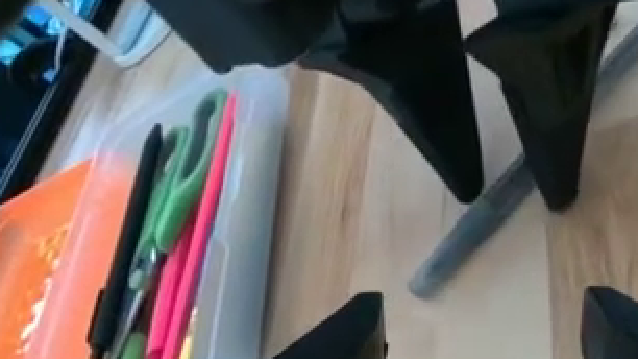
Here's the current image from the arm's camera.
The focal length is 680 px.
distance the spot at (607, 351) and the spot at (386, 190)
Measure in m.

0.205 metres

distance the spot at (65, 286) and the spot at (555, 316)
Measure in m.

0.288 metres

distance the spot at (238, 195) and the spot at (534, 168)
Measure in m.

0.143 metres

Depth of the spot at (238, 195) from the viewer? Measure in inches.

12.2 inches

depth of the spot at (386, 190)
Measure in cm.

29.0 centimetres

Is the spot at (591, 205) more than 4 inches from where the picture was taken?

yes

